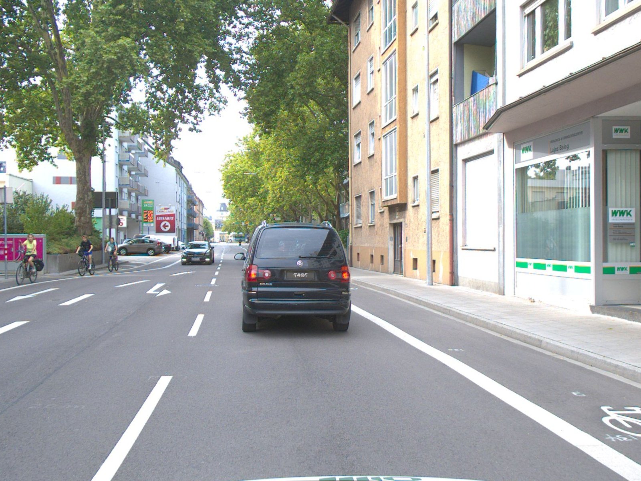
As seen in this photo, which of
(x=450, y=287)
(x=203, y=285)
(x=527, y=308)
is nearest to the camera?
(x=527, y=308)

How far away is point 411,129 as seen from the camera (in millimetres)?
22917

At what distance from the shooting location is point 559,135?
1281 cm

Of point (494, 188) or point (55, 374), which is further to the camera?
point (494, 188)

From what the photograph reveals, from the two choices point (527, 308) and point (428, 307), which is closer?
point (527, 308)

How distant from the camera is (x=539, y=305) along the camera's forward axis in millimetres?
12996

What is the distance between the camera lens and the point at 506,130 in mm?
14995

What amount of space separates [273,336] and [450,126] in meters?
11.0

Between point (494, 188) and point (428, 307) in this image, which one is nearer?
point (428, 307)

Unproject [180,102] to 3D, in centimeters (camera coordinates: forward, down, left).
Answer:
(5112, -1035, 1098)

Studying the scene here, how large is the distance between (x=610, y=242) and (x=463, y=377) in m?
5.49

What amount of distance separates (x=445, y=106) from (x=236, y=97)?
87.1 feet

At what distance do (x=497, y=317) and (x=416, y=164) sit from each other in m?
11.5

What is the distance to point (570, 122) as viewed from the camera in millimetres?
12367

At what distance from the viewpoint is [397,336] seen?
10.1 metres

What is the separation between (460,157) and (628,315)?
861cm

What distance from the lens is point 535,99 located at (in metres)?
11.9

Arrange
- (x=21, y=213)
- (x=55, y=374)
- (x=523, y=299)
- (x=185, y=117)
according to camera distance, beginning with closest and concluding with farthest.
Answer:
(x=55, y=374) < (x=523, y=299) < (x=21, y=213) < (x=185, y=117)

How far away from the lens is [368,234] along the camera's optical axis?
1177 inches

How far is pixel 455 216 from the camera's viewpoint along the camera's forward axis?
18617mm

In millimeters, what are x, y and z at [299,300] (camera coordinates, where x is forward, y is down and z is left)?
(9453, 833, 307)

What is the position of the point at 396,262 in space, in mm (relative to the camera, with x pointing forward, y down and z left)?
(25721, 835, -3033)

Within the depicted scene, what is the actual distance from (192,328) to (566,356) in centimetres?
598
